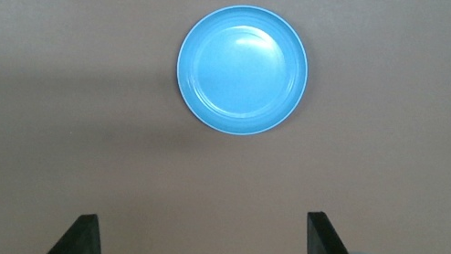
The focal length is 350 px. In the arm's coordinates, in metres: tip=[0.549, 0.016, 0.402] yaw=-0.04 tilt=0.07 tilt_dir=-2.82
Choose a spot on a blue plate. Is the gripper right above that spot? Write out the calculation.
Blue plate: pixel (242, 58)
Going straight down, the gripper lands at: (234, 91)
Error right in the image ≈ 0.013 m
Error up in the image ≈ 0.054 m
Image right, in the arm's axes = (cos(yaw), sin(yaw)) = (cos(-0.04), sin(-0.04)) = (0.999, -0.040)
Image up, in the arm's axes = (-sin(yaw), cos(yaw)) = (0.040, 0.999)
Move = error right * image right + error up * image up = 0.013 * (0.999, -0.040) + 0.054 * (0.040, 0.999) = (0.015, 0.053) m
Goal = tip + move = (0.549, 0.016) + (0.015, 0.053) = (0.564, 0.069) m
Distance to move = sqrt(0.015^2 + 0.053^2) = 0.055 m
Lined up (within 0.02 m)? 0.055 >= 0.02, so no
